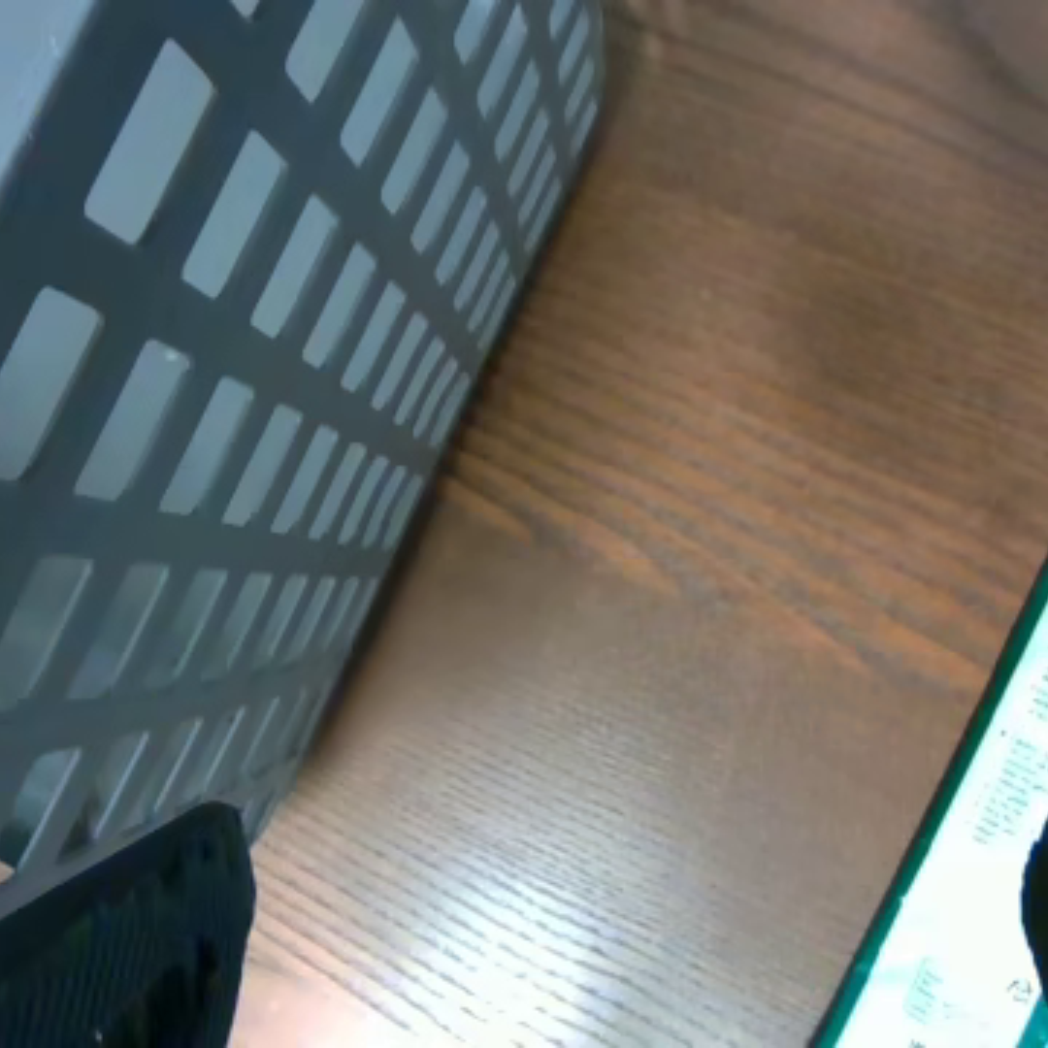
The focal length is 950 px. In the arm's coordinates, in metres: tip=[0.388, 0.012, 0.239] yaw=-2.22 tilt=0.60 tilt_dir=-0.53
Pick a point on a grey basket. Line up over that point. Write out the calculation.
Grey basket: at (135, 318)
Spot straight below the gripper: (681, 717)
Error right in the image ≈ -0.073 m
Error up in the image ≈ 0.068 m
Image right, in the arm's axes = (cos(yaw), sin(yaw)) = (cos(-2.22), sin(-2.22)) = (-0.605, -0.797)
Image up, in the arm's axes = (-sin(yaw), cos(yaw)) = (0.797, -0.605)
Move = error right · image right + error up · image up = -0.073 · (-0.605, -0.797) + 0.068 · (0.797, -0.605) = (0.098, 0.017) m
New position = tip + move = (0.388, 0.012) + (0.098, 0.017) = (0.486, 0.029) m
Length of the move = √(0.098² + 0.017²) = 0.099 m
Lined up before moving (within 0.02 m)? 0.099 ≥ 0.02, so no
